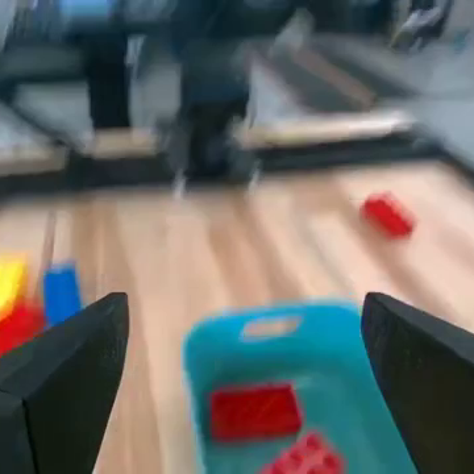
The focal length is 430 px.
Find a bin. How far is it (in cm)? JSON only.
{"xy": [215, 349], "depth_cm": 31.8}
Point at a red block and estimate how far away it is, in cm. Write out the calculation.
Pixel: (256, 408)
Endpoints: (211, 418), (298, 407)
Apparent size = sqrt((298 - 211)**2 + (418 - 407)**2) = 88 px
Real size ~ 6.5 cm
Depth = focal length * real size / apparent size = 430 * 6.5 / 88 = 31.8 cm
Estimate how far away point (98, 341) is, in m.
0.084
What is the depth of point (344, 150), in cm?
65.5
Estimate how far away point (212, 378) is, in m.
0.329
